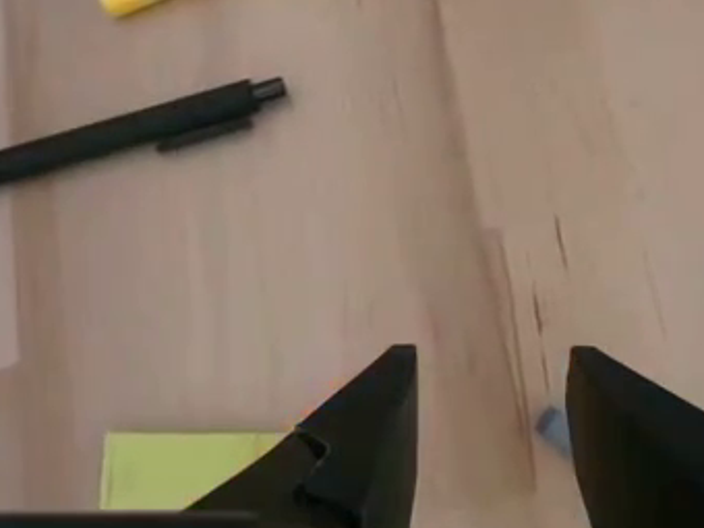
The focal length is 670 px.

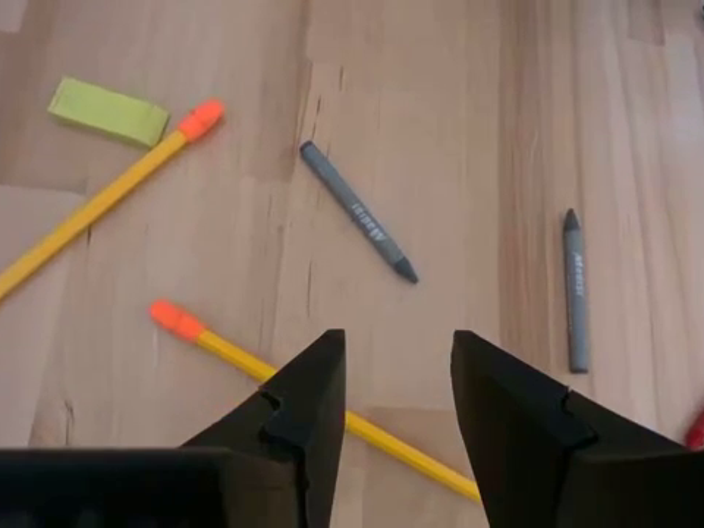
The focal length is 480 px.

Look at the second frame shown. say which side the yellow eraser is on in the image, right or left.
left
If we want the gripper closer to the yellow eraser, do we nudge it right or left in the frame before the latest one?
left
